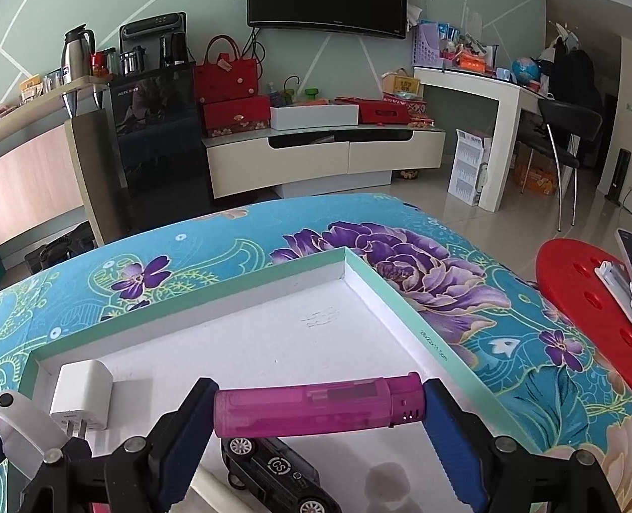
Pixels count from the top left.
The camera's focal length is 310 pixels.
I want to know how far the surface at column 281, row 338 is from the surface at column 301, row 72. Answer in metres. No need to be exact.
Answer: Straight line: 1.63 metres.
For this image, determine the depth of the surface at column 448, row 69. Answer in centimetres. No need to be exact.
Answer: 144 centimetres from the camera.
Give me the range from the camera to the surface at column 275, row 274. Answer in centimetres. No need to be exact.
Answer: Maybe 24 centimetres.
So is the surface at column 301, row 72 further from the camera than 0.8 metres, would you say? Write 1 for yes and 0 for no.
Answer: 1
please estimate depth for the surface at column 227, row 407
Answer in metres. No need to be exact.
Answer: Roughly 0.10 metres from the viewpoint.
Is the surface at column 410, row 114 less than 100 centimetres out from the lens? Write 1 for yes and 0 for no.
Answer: 0
